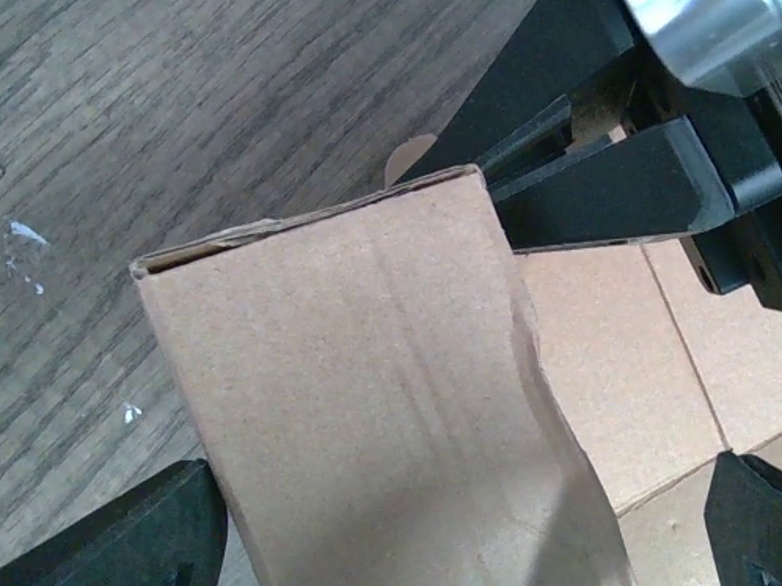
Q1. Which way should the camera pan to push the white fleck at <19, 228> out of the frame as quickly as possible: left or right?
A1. right

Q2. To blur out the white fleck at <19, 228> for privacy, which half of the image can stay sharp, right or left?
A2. right

